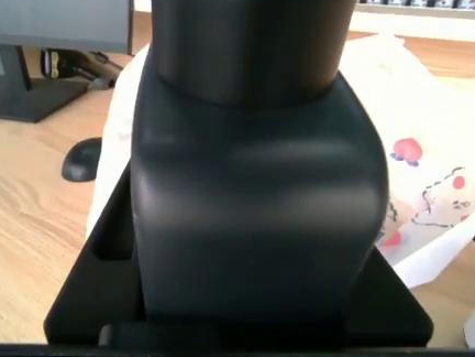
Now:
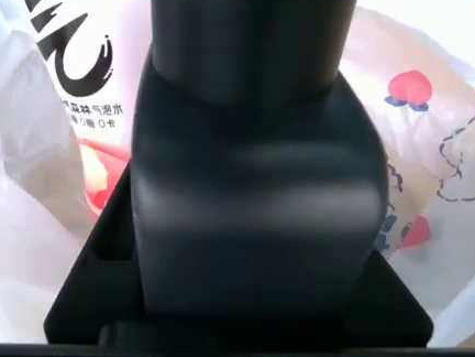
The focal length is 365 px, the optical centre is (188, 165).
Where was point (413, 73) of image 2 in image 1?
[410, 140]
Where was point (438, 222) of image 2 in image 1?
[407, 236]
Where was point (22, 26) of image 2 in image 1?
hidden
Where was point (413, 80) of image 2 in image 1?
[410, 145]
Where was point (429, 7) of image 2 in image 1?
[422, 99]
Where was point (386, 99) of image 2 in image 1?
[391, 155]
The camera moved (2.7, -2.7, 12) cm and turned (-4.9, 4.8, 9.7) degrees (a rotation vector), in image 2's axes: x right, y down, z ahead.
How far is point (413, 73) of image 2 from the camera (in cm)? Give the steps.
Same point in image 1: (410, 140)
Lens distortion: small
With the camera's turn undone = (410, 140) rotated by (4.9, -4.8, -9.7) degrees = (363, 77)
Shift in x = 363 - 413 = -50 px
Pixels from centre = 363 - 188 = 175 px
Depth = (focal length × move right - pixels from centre × move ahead) / shift = (365 × 2.7 - 175 × 12) / (-50) = (985.5 - 2100) / (-50) = -1114.5 / (-50) = 22.3 cm
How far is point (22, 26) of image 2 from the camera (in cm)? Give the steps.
Same point in image 1: hidden, so can't triangulate
Depth ≈ 21.3 cm
